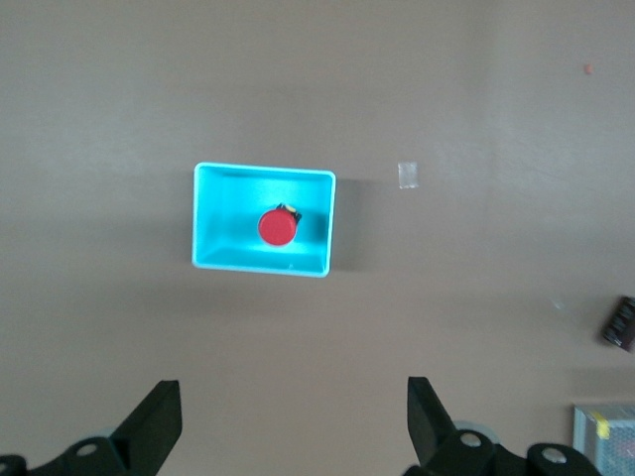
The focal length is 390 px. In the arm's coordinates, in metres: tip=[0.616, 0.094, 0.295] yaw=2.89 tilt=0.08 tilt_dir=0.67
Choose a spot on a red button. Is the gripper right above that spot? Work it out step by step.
Red button: pixel (276, 227)
Spot straight below the gripper: (321, 265)
Gap right in the picture: about -0.044 m
Gap up in the picture: about 0.044 m
Picture right, in the arm's axes = (cos(yaw), sin(yaw)) = (cos(2.89), sin(2.89)) = (-0.969, 0.249)
Picture up, in the arm's axes = (-sin(yaw), cos(yaw)) = (-0.249, -0.969)
Move = gap right * picture right + gap up * picture up = -0.044 * (-0.969, 0.249) + 0.044 * (-0.249, -0.969) = (0.032, -0.054) m
Target = tip + move = (0.616, 0.094) + (0.032, -0.054) = (0.648, 0.040) m
Length of the move = sqrt(0.032^2 + (-0.054)^2) = 0.063 m
Lined up (within 0.02 m)? 0.063 >= 0.02, so no
